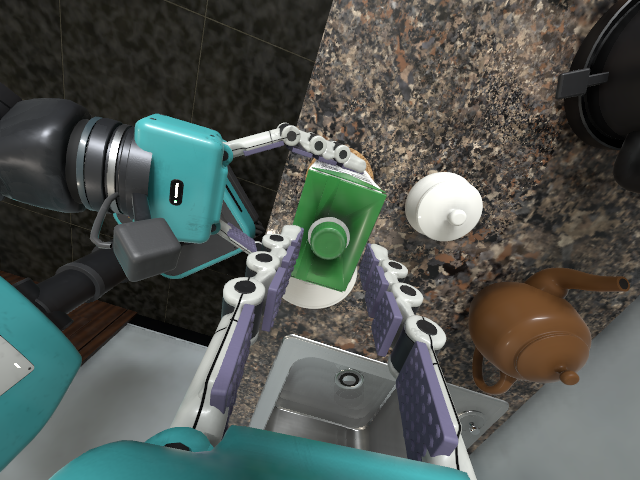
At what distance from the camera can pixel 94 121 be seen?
0.15m

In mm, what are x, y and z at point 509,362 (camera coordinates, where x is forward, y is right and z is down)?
(341, 261, 168)

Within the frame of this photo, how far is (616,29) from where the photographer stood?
0.877ft

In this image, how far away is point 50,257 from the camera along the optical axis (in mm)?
1537

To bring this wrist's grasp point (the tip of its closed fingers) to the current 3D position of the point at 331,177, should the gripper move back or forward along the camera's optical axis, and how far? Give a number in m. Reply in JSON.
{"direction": "forward", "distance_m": 0.023}

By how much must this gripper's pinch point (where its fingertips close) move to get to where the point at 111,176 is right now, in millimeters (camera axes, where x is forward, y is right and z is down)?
(2, -134, -53)

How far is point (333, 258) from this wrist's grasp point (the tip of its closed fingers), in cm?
3.2

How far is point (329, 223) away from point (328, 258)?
2.5 centimetres

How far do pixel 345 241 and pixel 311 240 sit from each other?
24mm

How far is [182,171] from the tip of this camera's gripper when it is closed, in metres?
0.12

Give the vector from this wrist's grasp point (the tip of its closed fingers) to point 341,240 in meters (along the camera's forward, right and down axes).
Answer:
(0.026, 0.008, -0.014)

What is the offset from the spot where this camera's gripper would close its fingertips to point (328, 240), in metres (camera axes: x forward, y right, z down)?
(0.027, -0.001, -0.014)

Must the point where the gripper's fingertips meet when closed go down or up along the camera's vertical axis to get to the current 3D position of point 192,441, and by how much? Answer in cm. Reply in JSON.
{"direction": "down", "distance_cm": 2.3}

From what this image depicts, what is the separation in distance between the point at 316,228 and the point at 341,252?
0.03 metres

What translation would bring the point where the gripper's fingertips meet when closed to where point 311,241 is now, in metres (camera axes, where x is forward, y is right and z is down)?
(0.028, -0.013, -0.013)

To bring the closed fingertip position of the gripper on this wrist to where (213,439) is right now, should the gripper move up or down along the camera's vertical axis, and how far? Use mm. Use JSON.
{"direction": "down", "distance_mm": 30}

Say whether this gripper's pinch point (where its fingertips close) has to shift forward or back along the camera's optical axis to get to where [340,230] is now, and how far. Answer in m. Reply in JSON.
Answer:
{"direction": "forward", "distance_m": 0.026}

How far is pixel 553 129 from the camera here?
32.7 centimetres

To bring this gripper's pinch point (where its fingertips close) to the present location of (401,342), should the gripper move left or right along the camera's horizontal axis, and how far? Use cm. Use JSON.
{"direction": "right", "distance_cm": 2.4}

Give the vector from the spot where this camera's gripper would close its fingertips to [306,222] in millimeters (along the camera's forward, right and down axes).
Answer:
(37, -17, -27)
